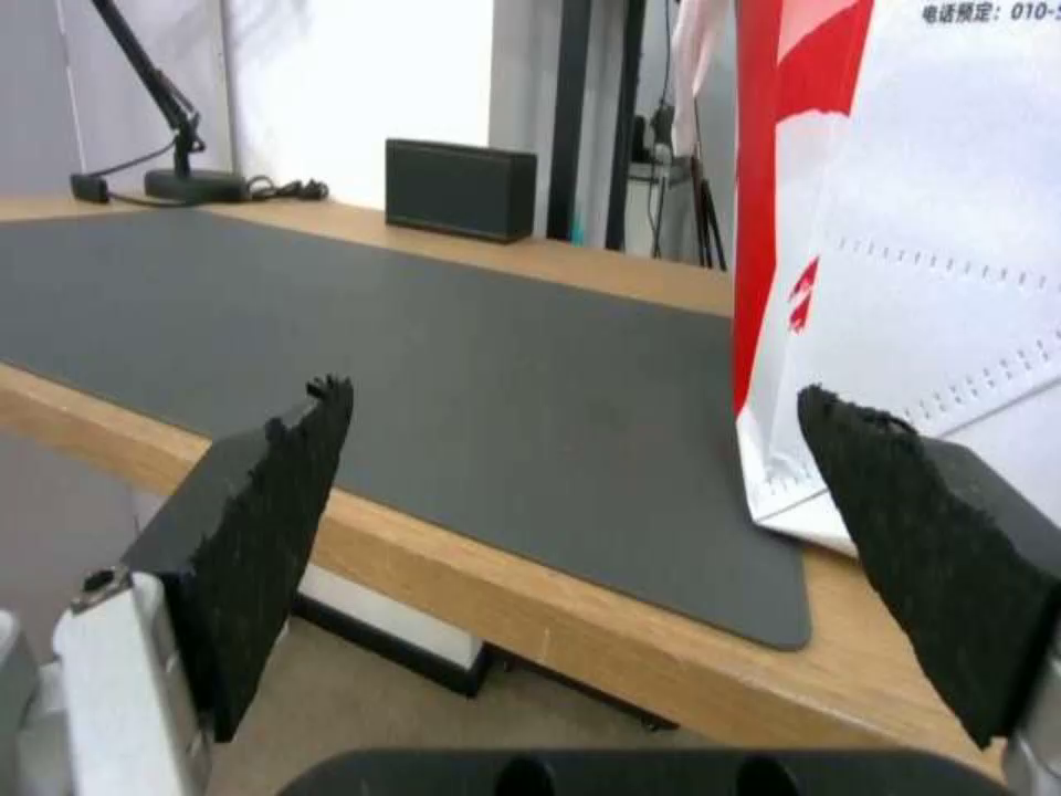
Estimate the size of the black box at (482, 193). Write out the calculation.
Actual size ≈ 22.4 cm
Edges: (386, 182), (534, 199)
Size in the image = √((534 - 386)² + (199 - 182)²) = 149 px
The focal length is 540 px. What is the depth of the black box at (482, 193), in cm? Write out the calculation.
Distance = focal length · actual size / size in the image = 540 · 22.4 / 149 = 81.2 cm
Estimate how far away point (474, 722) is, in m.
1.181
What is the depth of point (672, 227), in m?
2.652
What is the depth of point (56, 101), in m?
1.072
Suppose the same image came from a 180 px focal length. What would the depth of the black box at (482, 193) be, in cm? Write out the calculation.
Distance = focal length · actual size / size in the image = 180 · 22.4 / 149 = 27.1 cm
